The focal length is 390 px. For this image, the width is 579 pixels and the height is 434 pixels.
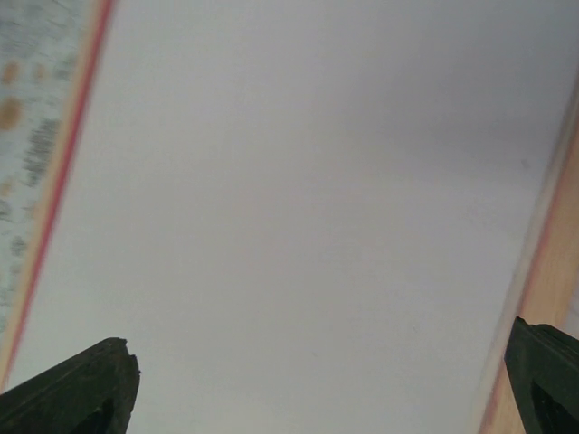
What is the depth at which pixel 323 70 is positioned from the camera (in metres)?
0.22

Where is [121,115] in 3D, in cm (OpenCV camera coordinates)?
(-12.3, -7.5, 29.4)

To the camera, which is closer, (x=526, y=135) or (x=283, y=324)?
(x=526, y=135)

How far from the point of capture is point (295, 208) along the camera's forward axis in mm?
222

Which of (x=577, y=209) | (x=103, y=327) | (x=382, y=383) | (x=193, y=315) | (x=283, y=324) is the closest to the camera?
(x=577, y=209)

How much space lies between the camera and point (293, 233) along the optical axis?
221 millimetres

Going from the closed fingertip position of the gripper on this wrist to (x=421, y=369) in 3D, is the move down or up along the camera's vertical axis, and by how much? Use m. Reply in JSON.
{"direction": "down", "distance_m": 0.039}

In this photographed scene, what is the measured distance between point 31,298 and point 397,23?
33.7 centimetres

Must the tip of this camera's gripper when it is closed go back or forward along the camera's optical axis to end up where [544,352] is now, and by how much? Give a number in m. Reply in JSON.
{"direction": "back", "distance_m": 0.018}

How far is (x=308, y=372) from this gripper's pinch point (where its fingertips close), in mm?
125

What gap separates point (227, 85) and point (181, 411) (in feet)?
0.68

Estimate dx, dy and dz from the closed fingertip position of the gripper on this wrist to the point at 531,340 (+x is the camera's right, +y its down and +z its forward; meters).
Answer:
(0.046, -0.008, -0.013)

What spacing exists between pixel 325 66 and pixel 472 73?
0.08 meters

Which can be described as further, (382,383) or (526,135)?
(382,383)

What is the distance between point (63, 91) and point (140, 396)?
0.25 meters

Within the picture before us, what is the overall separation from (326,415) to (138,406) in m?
0.13

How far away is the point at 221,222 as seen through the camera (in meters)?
0.24

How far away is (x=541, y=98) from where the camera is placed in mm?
170

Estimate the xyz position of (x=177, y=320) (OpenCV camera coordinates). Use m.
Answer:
(-0.071, 0.067, 0.253)

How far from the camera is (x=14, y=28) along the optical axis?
0.37 meters

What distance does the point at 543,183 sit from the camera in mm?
167

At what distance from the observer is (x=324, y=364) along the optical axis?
0.676ft

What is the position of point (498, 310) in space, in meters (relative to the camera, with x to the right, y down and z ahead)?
(0.096, 0.043, 0.171)

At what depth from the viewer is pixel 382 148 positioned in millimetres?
202

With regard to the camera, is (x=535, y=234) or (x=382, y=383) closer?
(x=535, y=234)

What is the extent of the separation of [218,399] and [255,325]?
0.05 metres

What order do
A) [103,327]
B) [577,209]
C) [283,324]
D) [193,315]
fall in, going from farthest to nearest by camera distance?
[103,327]
[193,315]
[283,324]
[577,209]
